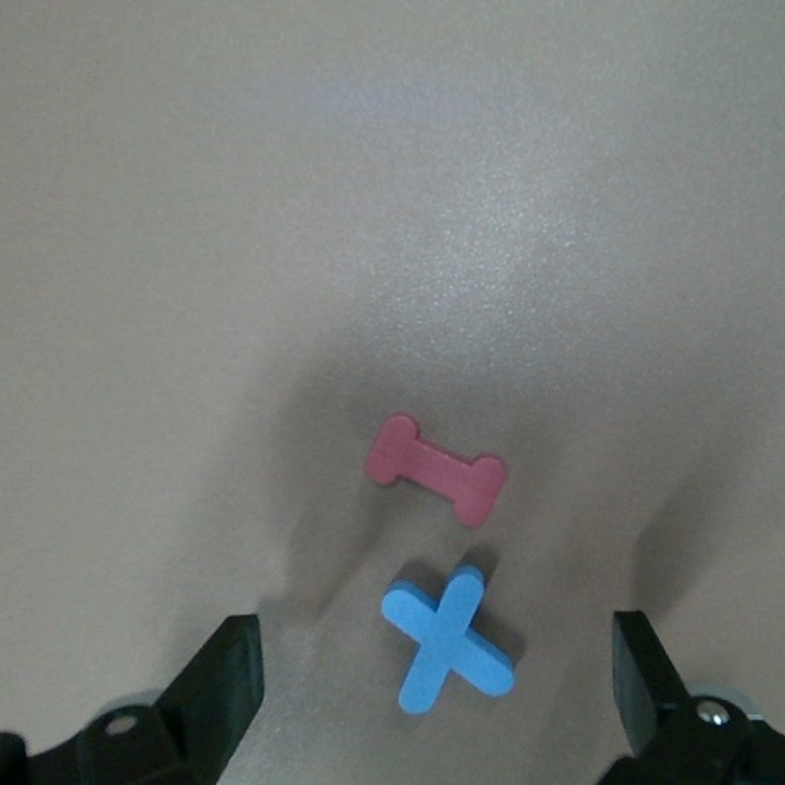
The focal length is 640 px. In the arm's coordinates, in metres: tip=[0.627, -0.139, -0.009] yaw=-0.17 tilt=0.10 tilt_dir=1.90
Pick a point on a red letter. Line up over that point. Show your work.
Red letter: at (434, 468)
Going straight down, the gripper lands at: (437, 625)
Error right in the image ~ 0.002 m
Error up in the image ~ 0.043 m
Image right, in the arm's axes = (cos(yaw), sin(yaw)) = (cos(-0.17), sin(-0.17)) = (0.986, -0.169)
Image up, in the arm's axes = (-sin(yaw), cos(yaw)) = (0.169, 0.986)
Move = error right * image right + error up * image up = 0.002 * (0.986, -0.169) + 0.043 * (0.169, 0.986) = (0.009, 0.042) m
New position = tip + move = (0.627, -0.139) + (0.009, 0.042) = (0.636, -0.097) m
Length of the move = sqrt(0.009**2 + 0.042**2) = 0.043 m
Lined up before the move (within 0.02 m)? 0.043 >= 0.02, so no
